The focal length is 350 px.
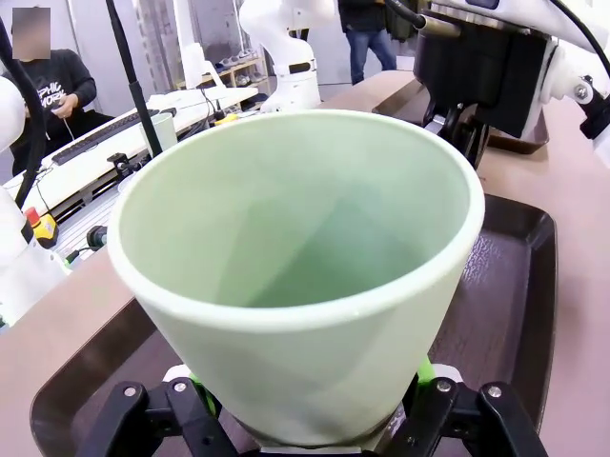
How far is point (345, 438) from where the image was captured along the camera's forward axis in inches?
3.57

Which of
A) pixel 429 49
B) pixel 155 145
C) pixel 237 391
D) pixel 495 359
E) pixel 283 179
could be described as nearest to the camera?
pixel 237 391

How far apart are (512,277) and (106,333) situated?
32.4cm

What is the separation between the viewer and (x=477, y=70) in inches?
6.26

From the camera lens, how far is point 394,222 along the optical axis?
0.363 feet

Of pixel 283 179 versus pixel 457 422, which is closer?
pixel 457 422

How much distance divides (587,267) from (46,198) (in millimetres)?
1096

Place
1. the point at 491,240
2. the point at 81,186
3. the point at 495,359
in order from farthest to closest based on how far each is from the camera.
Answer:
the point at 81,186 → the point at 491,240 → the point at 495,359

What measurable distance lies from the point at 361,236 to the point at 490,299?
0.17 m

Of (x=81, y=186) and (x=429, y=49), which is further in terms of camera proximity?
(x=81, y=186)

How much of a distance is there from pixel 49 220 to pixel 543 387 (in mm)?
920

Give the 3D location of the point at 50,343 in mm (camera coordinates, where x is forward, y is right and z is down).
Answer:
(253, -244, 99)

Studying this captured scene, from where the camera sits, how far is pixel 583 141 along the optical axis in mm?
456

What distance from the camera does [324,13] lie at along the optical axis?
77.7 cm

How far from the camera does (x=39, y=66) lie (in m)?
1.07

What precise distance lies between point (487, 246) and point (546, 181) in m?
0.18

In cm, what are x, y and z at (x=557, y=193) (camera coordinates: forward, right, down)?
(34.2, 30.4, -5.5)

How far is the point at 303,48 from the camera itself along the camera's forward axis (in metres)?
0.81

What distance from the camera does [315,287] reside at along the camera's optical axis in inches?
5.51

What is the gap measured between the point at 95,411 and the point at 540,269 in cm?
35.9

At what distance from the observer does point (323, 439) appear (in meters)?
0.09

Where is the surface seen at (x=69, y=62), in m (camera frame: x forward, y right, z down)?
(1.207, -1.130, -0.836)

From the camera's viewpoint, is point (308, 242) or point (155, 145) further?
point (155, 145)
